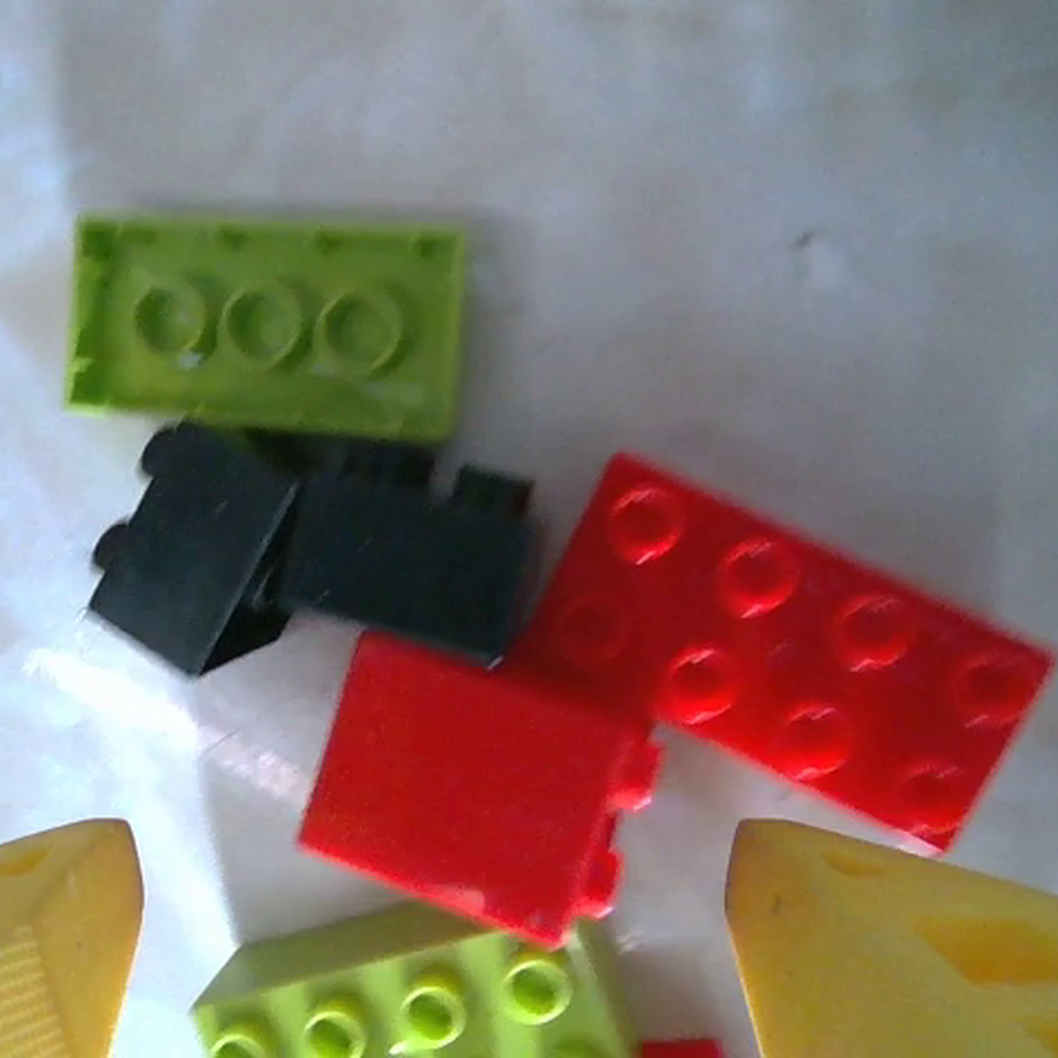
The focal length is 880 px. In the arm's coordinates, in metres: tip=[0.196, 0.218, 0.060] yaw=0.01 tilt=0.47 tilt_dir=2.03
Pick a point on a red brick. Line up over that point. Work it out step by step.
Red brick: pixel (474, 781)
Spot straight below the gripper: (468, 798)
Offset right in the image ~ 0.001 m
Offset up in the image ~ 0.002 m
Image right, in the arm's axes = (cos(yaw), sin(yaw)) = (cos(0.01), sin(0.01)) = (1.000, 0.010)
Image up, in the arm's axes = (-sin(yaw), cos(yaw)) = (-0.010, 1.000)
Move = offset right * image right + offset up * image up = 0.001 * (1.000, 0.010) + 0.002 * (-0.010, 1.000) = (0.001, 0.002) m
New position = tip + move = (0.196, 0.218) + (0.001, 0.002) = (0.197, 0.220) m
Distance to move = sqrt(0.001**2 + 0.002**2) = 0.002 m
Lined up to begin with (within 0.02 m)? 0.002 < 0.02, so yes
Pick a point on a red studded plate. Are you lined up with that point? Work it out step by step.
Red studded plate: pixel (785, 636)
Spot straight below the gripper: (468, 798)
Offset right in the image ~ 0.040 m
Offset up in the image ~ 0.022 m
Image right, in the arm's axes = (cos(yaw), sin(yaw)) = (cos(0.01), sin(0.01)) = (1.000, 0.010)
Image up, in the arm's axes = (-sin(yaw), cos(yaw)) = (-0.010, 1.000)
Move = offset right * image right + offset up * image up = 0.040 * (1.000, 0.010) + 0.022 * (-0.010, 1.000) = (0.040, 0.022) m
New position = tip + move = (0.196, 0.218) + (0.040, 0.022) = (0.236, 0.240) m
Distance to move = sqrt(0.040**2 + 0.022**2) = 0.046 m
Lined up (within 0.02 m)? 0.046 >= 0.02, so no
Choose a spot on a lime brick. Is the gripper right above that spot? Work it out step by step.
Lime brick: pixel (267, 325)
Spot straight below the gripper: (468, 798)
Offset right in the image ~ -0.035 m
Offset up in the image ~ 0.067 m
Image right, in the arm's axes = (cos(yaw), sin(yaw)) = (cos(0.01), sin(0.01)) = (1.000, 0.010)
Image up, in the arm's axes = (-sin(yaw), cos(yaw)) = (-0.010, 1.000)
Move = offset right * image right + offset up * image up = -0.035 * (1.000, 0.010) + 0.067 * (-0.010, 1.000) = (-0.036, 0.067) m
New position = tip + move = (0.196, 0.218) + (-0.036, 0.067) = (0.160, 0.285) m
Distance to move = sqrt((-0.036)**2 + 0.067**2) = 0.076 m
Lined up (within 0.02 m)? 0.076 >= 0.02, so no
